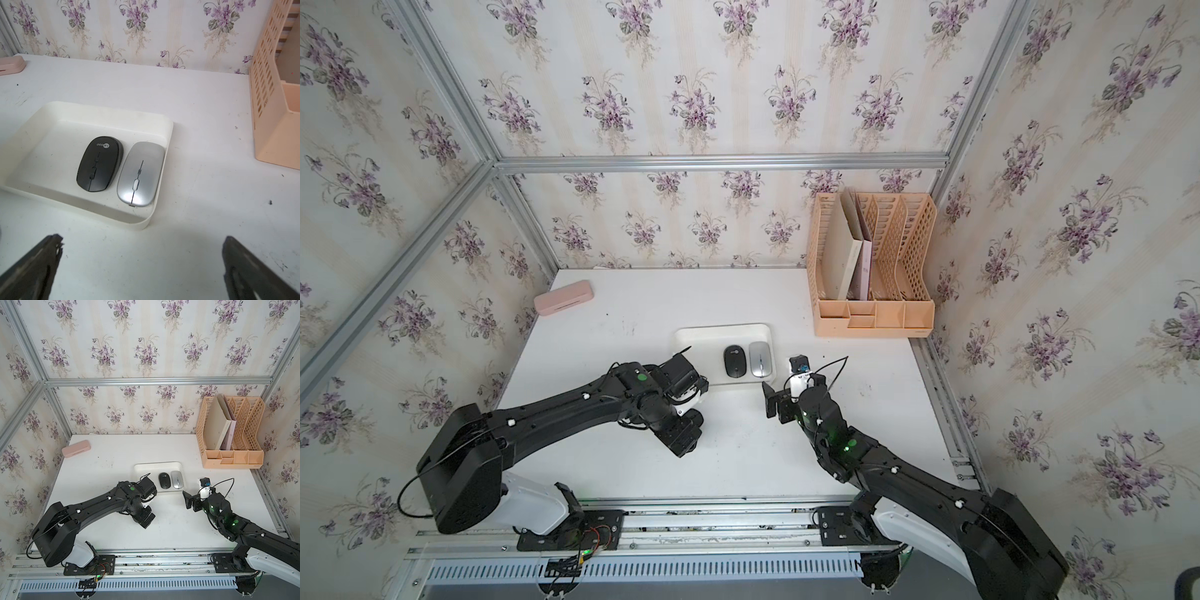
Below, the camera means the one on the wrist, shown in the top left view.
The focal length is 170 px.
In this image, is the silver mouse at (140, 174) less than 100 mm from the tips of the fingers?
Nope.

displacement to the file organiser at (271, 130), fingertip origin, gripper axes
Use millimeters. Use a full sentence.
I can touch the file organiser at (271, 130) with my fingertips by moving 186 mm to the right, 6 mm up and 158 mm forward.

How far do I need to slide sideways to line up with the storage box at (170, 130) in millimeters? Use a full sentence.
Seen from the wrist camera, the storage box at (170, 130) is offset from the fingertips by 59 mm to the right.

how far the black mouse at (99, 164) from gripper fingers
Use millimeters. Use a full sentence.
The separation between the fingertips and the black mouse at (99, 164) measures 175 mm.

